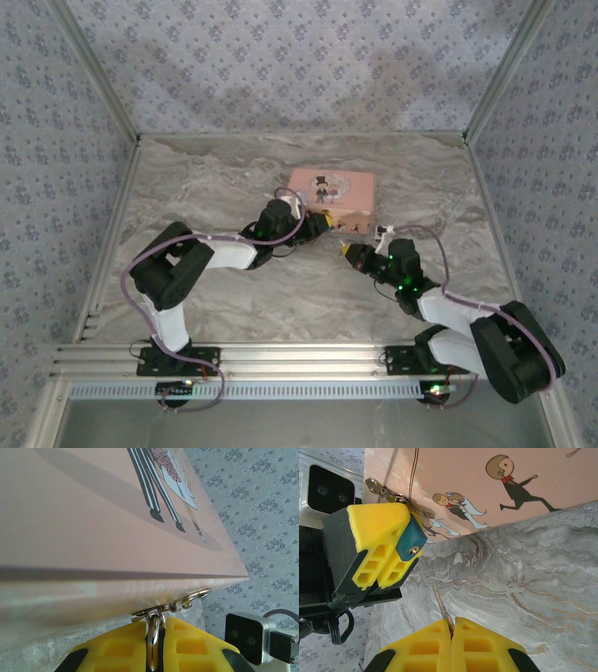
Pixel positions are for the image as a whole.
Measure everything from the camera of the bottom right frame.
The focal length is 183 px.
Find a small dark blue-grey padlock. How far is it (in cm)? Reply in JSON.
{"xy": [411, 541], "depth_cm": 12.0}
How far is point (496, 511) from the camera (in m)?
0.097
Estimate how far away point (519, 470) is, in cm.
7.0
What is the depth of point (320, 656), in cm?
62.7
